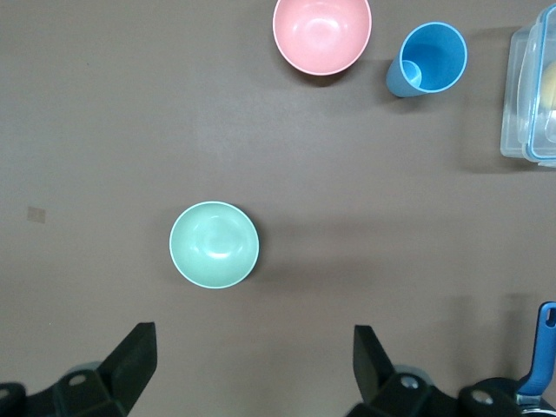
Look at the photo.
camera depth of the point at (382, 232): 21.7 in.
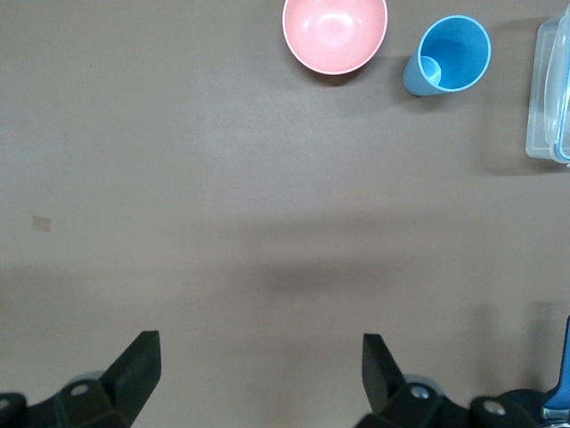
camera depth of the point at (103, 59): 20.1 in.
